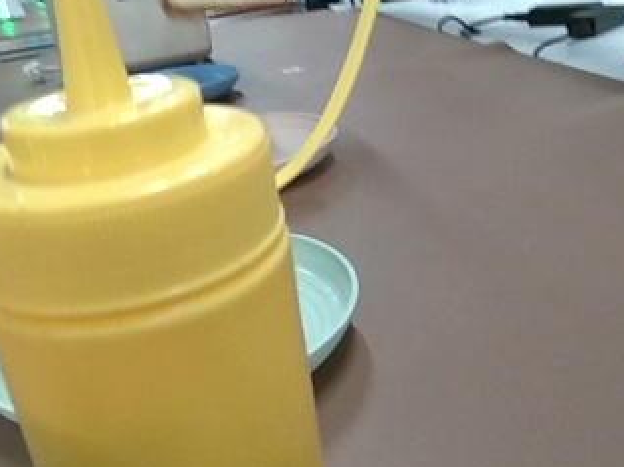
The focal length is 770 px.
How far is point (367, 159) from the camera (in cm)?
67.2
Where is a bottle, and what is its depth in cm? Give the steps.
Location: (161, 418)
Edges: (1, 358), (300, 308)
Apparent size = sqrt((300 - 1)^2 + (358 - 308)^2) = 303 px
Real size: about 5.4 cm
Depth = focal length * real size / apparent size = 770 * 5.4 / 303 = 13.7 cm
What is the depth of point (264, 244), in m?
0.132
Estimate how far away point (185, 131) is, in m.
0.123
